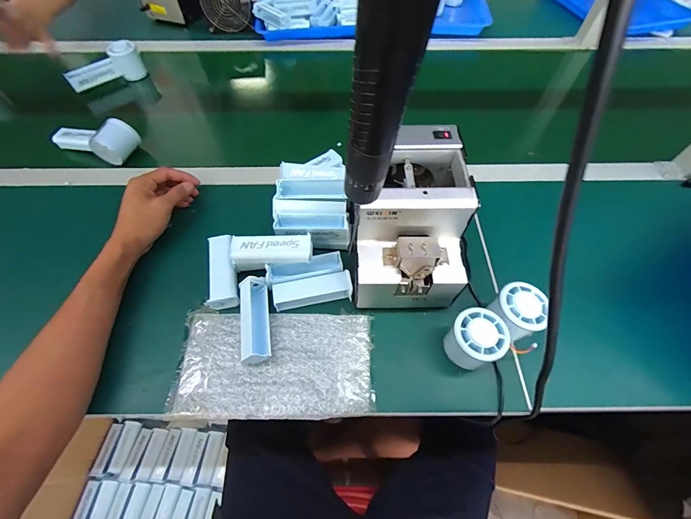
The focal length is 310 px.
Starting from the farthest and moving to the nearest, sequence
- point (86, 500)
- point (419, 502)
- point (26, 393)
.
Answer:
point (86, 500) → point (419, 502) → point (26, 393)

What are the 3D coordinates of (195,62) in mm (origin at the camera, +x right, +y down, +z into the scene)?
(-396, -517, 819)

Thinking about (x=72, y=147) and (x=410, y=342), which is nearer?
(x=410, y=342)

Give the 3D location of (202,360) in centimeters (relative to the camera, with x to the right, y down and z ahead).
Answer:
(-17.2, 12.1, 37.5)

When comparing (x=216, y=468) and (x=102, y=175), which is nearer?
(x=102, y=175)

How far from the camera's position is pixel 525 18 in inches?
39.73

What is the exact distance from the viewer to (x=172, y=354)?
0.379 m

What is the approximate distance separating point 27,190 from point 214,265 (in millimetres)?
410

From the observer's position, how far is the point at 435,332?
0.397 m

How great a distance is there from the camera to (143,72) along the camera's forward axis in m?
0.736

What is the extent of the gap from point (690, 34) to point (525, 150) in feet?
1.420

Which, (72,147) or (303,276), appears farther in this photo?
(72,147)

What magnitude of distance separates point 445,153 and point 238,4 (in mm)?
740

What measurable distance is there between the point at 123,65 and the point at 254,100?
386 millimetres

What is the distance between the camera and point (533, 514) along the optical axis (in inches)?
32.08

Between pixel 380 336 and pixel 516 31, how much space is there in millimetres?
1200

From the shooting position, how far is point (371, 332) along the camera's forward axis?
1.294 ft

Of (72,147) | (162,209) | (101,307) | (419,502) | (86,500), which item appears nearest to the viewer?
(101,307)

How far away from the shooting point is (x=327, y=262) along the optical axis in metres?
0.430

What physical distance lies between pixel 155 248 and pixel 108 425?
0.552 metres

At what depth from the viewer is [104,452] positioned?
695mm

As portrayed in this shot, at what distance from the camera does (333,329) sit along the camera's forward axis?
1.301 ft

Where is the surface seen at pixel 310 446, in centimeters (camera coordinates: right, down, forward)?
(-8.2, 44.2, 73.8)
